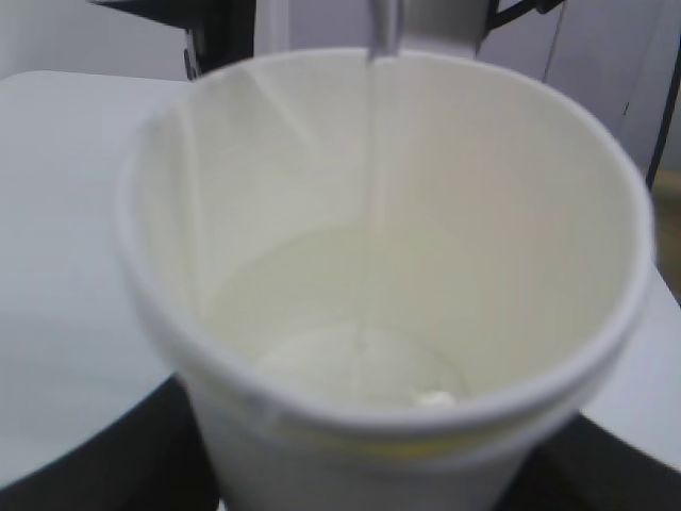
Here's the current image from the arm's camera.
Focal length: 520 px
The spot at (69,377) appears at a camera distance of 8.6 inches.
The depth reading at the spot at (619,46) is 31.0 inches.
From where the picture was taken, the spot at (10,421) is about 7.9 inches away.
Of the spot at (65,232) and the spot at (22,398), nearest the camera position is the spot at (22,398).
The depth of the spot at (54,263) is 11.1 inches.
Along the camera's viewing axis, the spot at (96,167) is 14.7 inches out.
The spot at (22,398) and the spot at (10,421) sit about 0.4 inches from each other.
